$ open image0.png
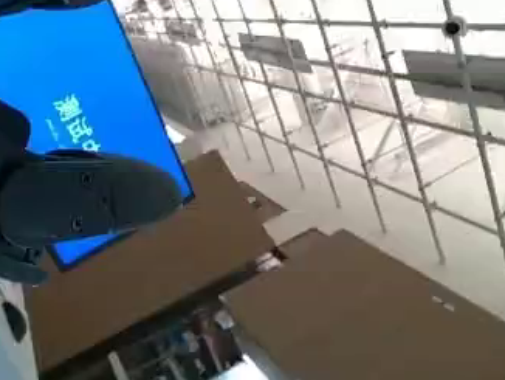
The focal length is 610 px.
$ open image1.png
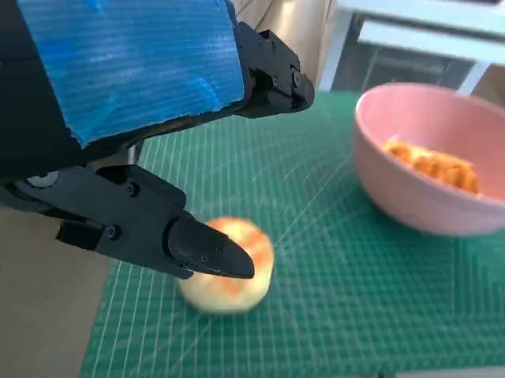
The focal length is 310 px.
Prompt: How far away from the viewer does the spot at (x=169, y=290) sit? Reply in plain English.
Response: The camera is 25 cm from the spot at (x=169, y=290).

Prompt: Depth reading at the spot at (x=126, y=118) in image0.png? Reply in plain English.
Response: 118 cm.

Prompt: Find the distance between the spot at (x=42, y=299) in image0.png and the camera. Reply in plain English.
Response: About 359 cm.

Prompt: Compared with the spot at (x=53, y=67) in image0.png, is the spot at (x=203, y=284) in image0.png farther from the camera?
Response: yes

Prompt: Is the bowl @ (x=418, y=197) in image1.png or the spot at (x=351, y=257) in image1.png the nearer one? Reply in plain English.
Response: The bowl @ (x=418, y=197) in image1.png is in front.

